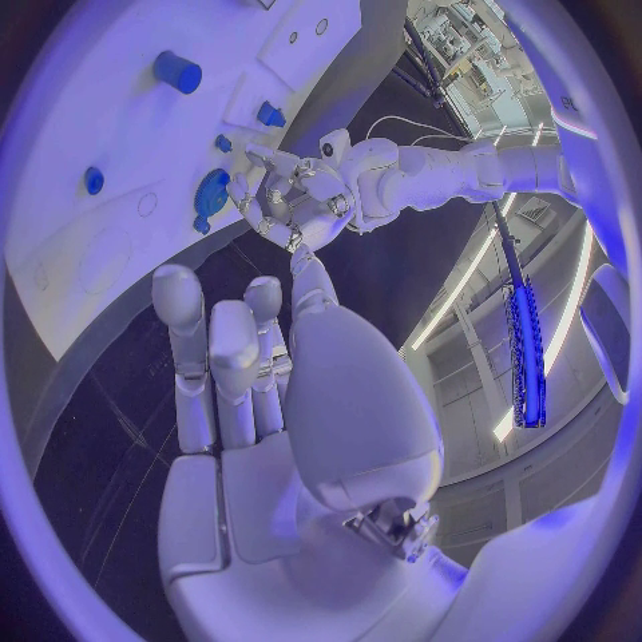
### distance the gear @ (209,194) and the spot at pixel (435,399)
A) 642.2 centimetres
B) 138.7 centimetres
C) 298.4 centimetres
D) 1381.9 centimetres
C) 298.4 centimetres

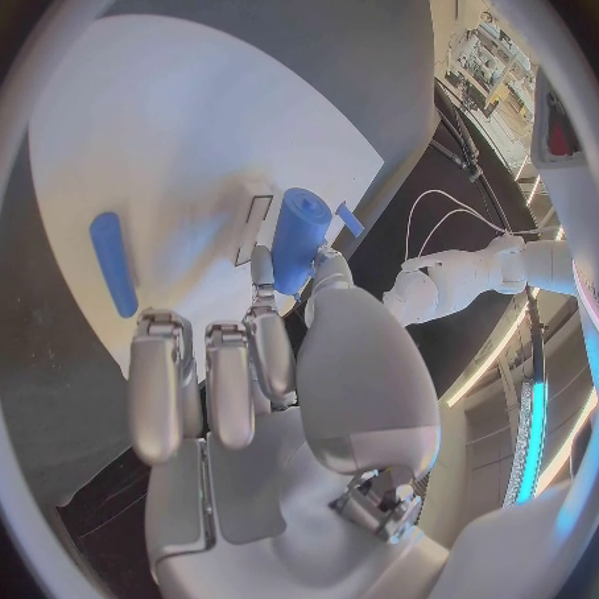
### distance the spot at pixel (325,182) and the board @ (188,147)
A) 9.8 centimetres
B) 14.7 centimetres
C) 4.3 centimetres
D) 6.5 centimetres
B) 14.7 centimetres

